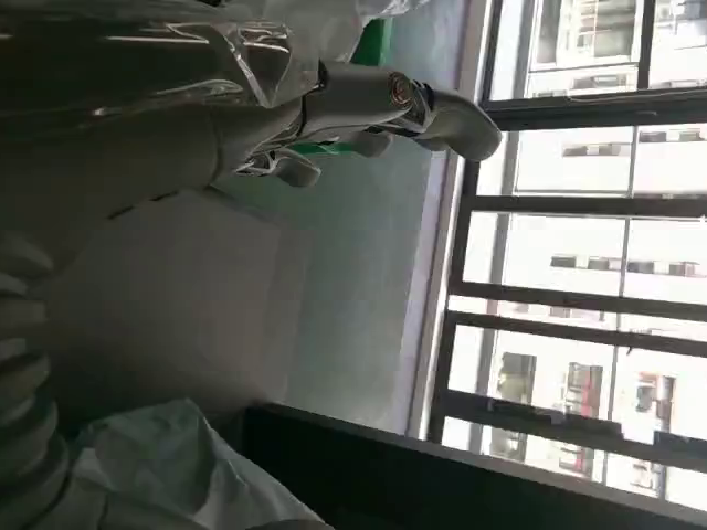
nearer the camera? the spot at (257, 391) or the spot at (122, 278) Answer: The spot at (122, 278).
In this picture, how far from the camera is the spot at (291, 457)? In m, please. Answer: ~0.250 m.
What distance separates the spot at (245, 370) from the spot at (122, 278)? In m, please. Answer: ~0.103 m.
